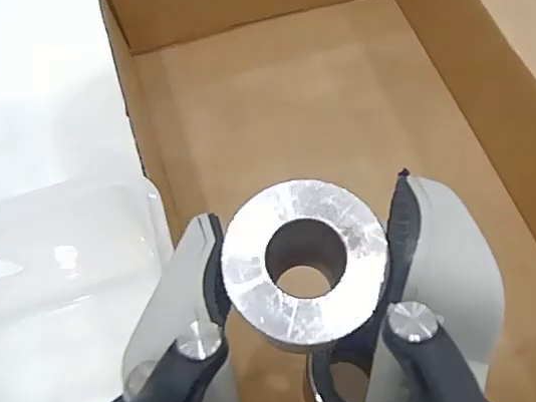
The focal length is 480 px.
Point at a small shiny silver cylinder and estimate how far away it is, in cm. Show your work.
Location: (313, 224)
Edges: (246, 202), (365, 321)
Size in the image = sqrt((365 - 246)**2 + (321 - 202)**2) = 168 px
Physical size ~ 3.9 cm
Depth = focal length * physical size / size in the image = 480 * 3.9 / 168 = 11.1 cm
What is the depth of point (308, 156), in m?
0.30
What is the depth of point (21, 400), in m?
0.24
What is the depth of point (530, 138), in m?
0.27
